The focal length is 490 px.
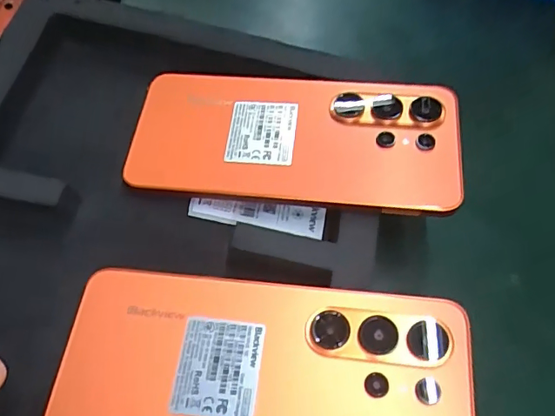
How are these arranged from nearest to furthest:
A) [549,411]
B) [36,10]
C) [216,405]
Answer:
[216,405] → [549,411] → [36,10]

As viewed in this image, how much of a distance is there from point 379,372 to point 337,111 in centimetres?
13.2

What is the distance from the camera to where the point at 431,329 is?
203 mm

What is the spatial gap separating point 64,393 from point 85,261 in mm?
60

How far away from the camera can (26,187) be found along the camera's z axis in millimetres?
233

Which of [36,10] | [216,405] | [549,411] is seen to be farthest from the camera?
[36,10]

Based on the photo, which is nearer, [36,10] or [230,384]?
[230,384]

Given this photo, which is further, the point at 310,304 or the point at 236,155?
the point at 236,155

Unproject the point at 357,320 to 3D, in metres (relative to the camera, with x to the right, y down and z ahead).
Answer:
(0.034, 0.048, 0.208)

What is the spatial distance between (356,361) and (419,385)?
0.026 meters

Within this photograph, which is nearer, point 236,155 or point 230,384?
point 230,384

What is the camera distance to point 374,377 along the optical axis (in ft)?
0.649

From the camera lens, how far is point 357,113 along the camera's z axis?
0.852ft

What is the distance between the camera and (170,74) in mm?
280

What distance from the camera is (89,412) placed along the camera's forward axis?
0.201 meters

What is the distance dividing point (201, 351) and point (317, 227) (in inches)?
3.66

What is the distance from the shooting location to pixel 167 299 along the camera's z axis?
220mm

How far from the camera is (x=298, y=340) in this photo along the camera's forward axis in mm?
207

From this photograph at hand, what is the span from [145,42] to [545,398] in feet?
0.939

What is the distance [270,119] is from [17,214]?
5.26 inches

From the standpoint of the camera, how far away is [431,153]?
24.6 cm

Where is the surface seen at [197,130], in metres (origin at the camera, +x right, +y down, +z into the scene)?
(-0.043, -0.042, 0.266)

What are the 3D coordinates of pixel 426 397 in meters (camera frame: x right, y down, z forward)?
(0.059, 0.075, 0.193)
